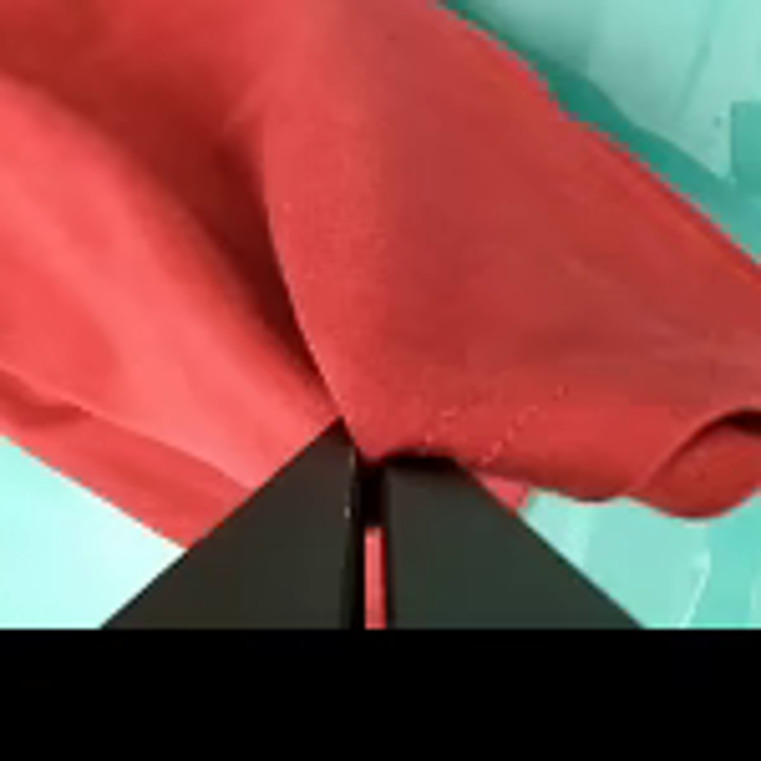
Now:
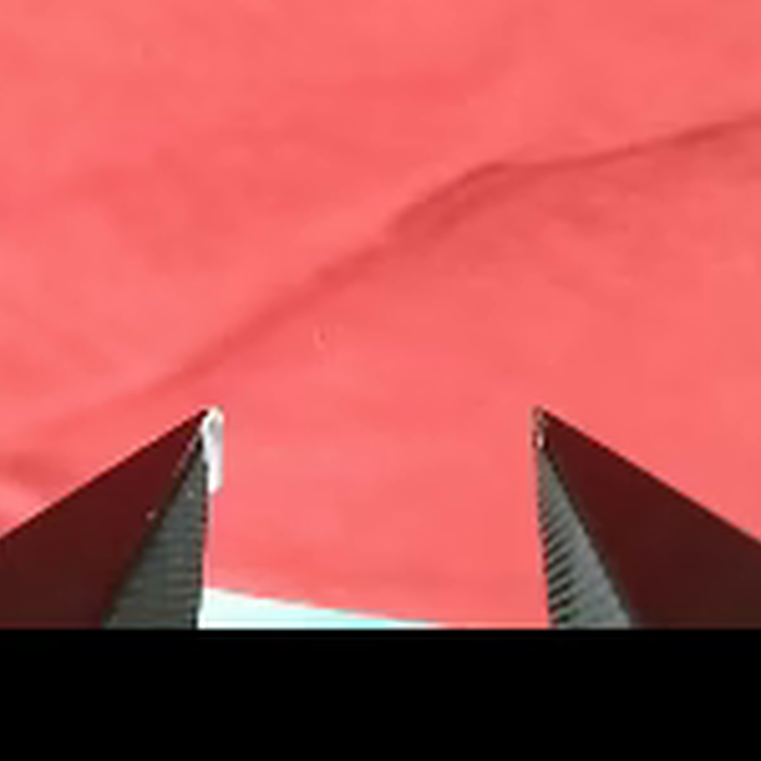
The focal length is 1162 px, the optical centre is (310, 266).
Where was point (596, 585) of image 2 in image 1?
on the gripper
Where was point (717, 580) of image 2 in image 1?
on the gripper
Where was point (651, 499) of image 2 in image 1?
on the gripper
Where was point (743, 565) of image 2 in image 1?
on the gripper
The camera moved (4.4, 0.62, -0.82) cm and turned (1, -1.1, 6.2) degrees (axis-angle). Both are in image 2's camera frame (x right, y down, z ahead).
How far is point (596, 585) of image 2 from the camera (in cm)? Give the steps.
Same point in image 1: it moves with the camera, so can't triangulate
Estimated depth ≈ 13.1 cm
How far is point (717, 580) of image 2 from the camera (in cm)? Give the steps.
Same point in image 1: it moves with the camera, so can't triangulate
Estimated depth ≈ 11.1 cm
